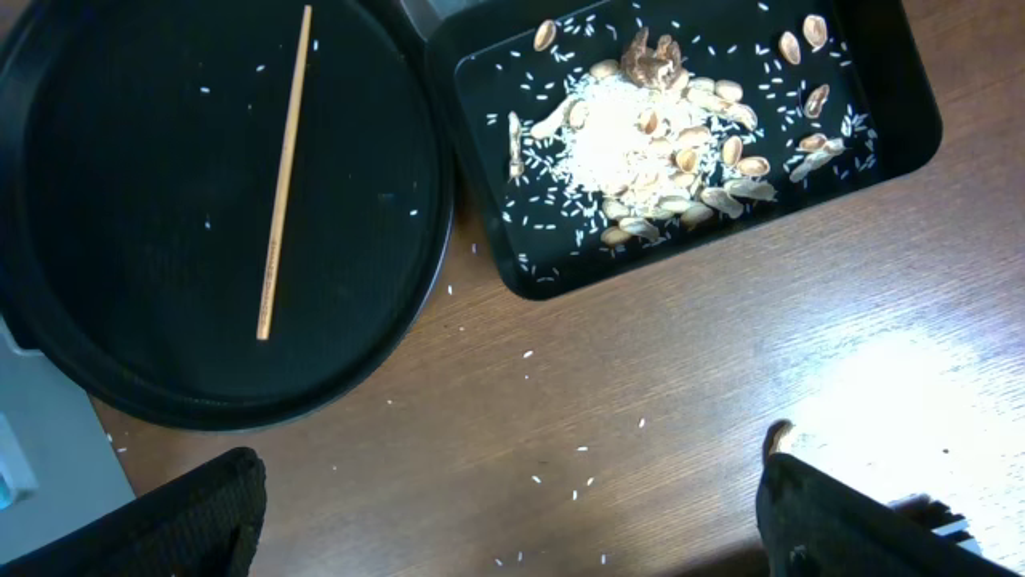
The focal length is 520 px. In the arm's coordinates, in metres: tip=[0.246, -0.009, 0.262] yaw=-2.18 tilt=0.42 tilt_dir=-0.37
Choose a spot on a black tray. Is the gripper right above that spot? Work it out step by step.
Black tray: at (881, 82)
Where the gripper would land: (549, 329)
Gap right in the image ~ 0.206 m
Gap up in the image ~ 0.159 m
Image right, in the arm's axes = (cos(yaw), sin(yaw)) = (cos(-2.18), sin(-2.18)) = (-0.572, -0.820)
Image up, in the arm's axes = (-sin(yaw), cos(yaw)) = (0.820, -0.572)
Move = gap right * image right + gap up * image up = 0.206 * (-0.572, -0.820) + 0.159 * (0.820, -0.572) = (0.013, -0.260) m
Goal = tip + move = (0.246, -0.009) + (0.013, -0.260) = (0.259, -0.269) m
Distance to move = sqrt(0.013**2 + (-0.260)**2) = 0.260 m
Lined up (within 0.02 m)? 0.260 >= 0.02, so no
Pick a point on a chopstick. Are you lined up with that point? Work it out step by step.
Chopstick: at (282, 167)
Where the gripper would land: (549, 329)
Gap right in the image ~ -0.195 m
Gap up in the image ~ 0.115 m
Image right, in the arm's axes = (cos(yaw), sin(yaw)) = (cos(-2.18), sin(-2.18)) = (-0.572, -0.820)
Image up, in the arm's axes = (-sin(yaw), cos(yaw)) = (0.820, -0.572)
Move = gap right * image right + gap up * image up = -0.195 * (-0.572, -0.820) + 0.115 * (0.820, -0.572) = (0.206, 0.094) m
Goal = tip + move = (0.246, -0.009) + (0.206, 0.094) = (0.452, 0.085) m
Distance to move = sqrt(0.206**2 + 0.094**2) = 0.226 m
Lined up (within 0.02 m)? 0.226 >= 0.02, so no
